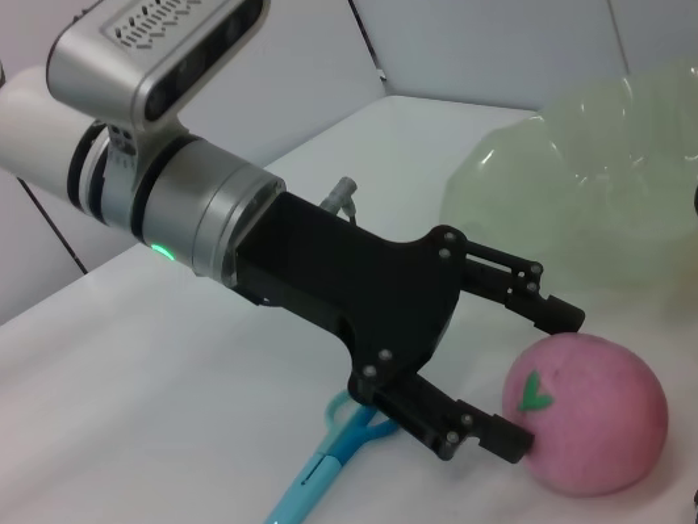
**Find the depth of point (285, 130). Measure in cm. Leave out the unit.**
91.8

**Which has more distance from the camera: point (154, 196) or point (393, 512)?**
point (393, 512)

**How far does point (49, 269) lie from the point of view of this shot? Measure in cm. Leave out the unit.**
84.0

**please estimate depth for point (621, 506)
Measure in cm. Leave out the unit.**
32.6

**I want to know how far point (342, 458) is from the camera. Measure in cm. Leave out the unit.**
41.1

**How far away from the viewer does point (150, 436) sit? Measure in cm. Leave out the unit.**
51.5

